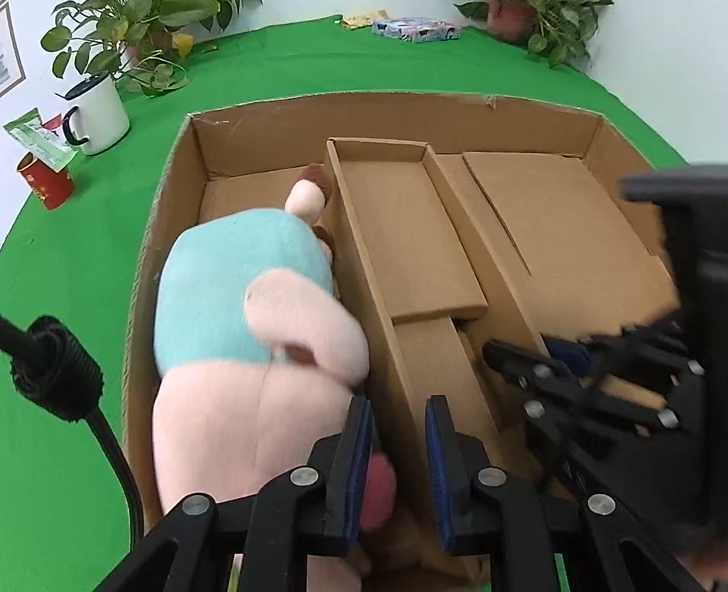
Q: Nearer to camera: the spot at (385, 216), or the big open cardboard box at (375, 108)?
A: the spot at (385, 216)
Q: What distance separates the narrow cardboard tray at (404, 234) from the camera?
A: 0.208 m
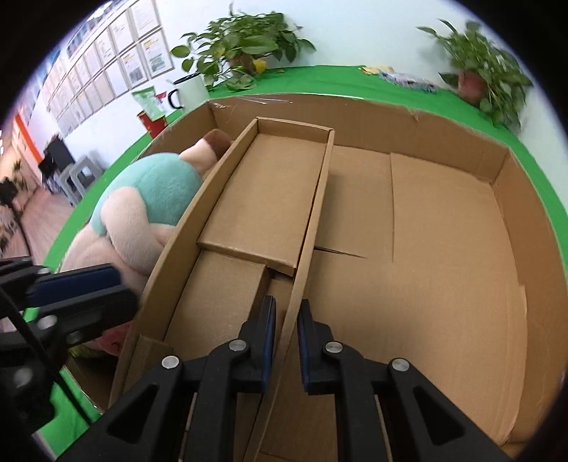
Q: Nearer to camera: the plush toy at (142, 203), or the narrow cardboard tray at (270, 199)?
A: the plush toy
Q: What distance separates the spot at (471, 238) from the camera?
A: 0.151 m
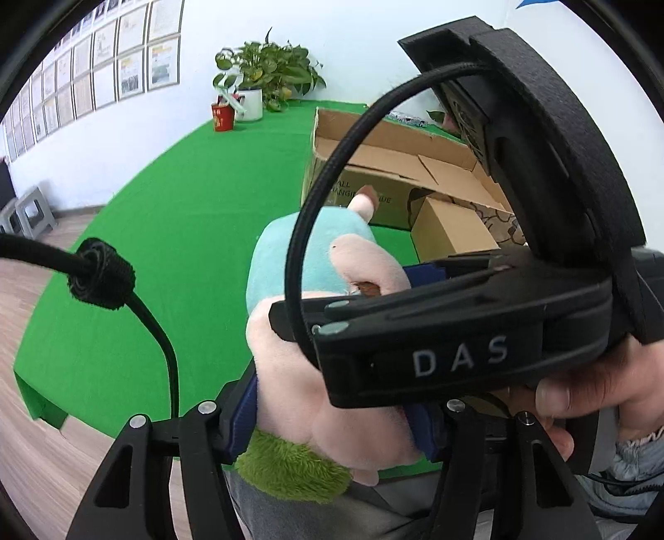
Q: Nearer to camera: the spot at (237, 411), or the spot at (191, 299)?
A: the spot at (237, 411)
Q: What distance separates the spot at (447, 409) from the camera?
A: 0.070 m
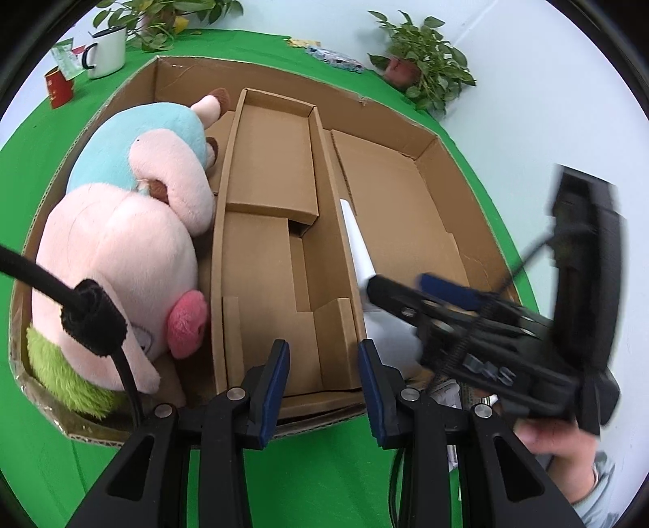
Q: Nearer to camera: the spot at (375, 117), or the green table at (316, 483)?
A: the green table at (316, 483)
Q: What distance separates the spot at (120, 203) from the camera?
A: 0.078 m
